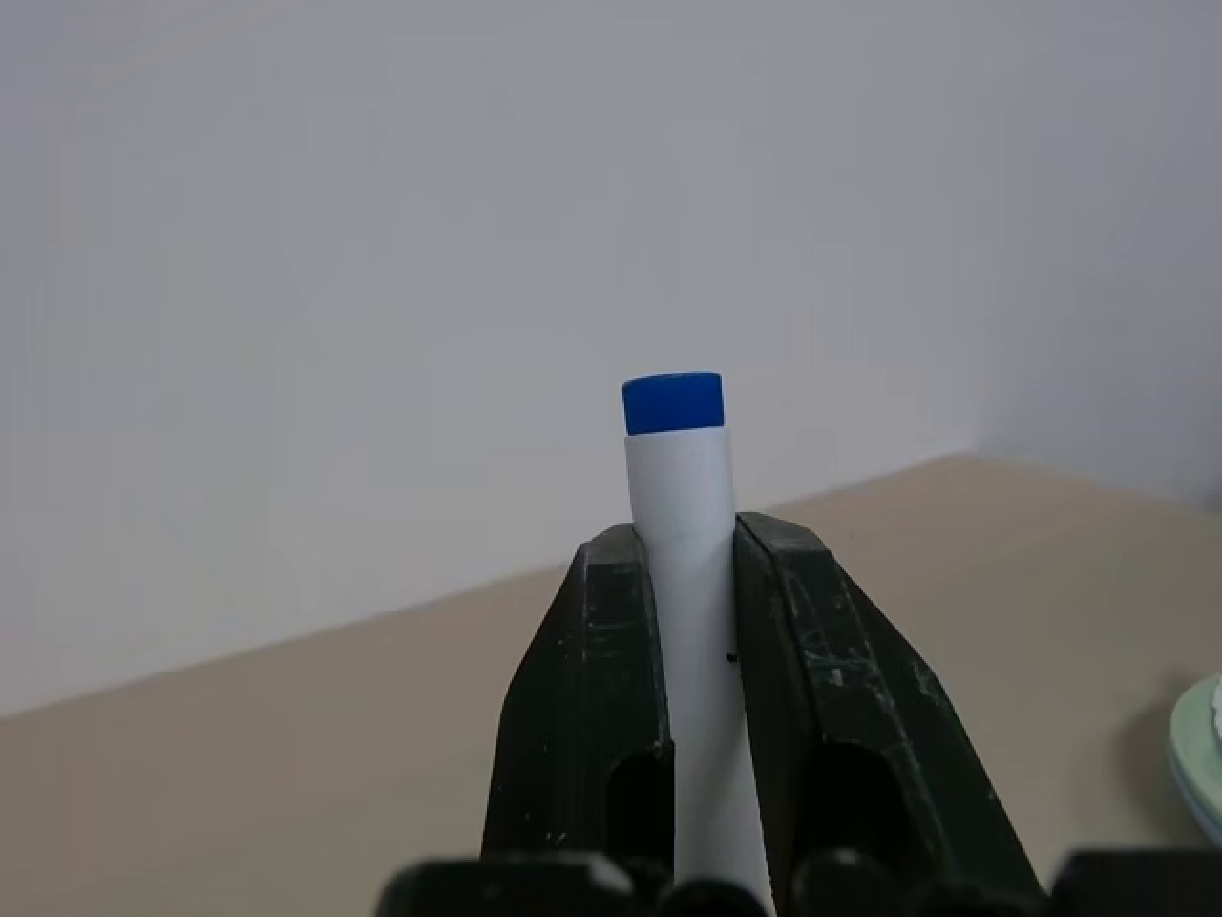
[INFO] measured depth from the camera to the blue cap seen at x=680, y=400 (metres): 0.091
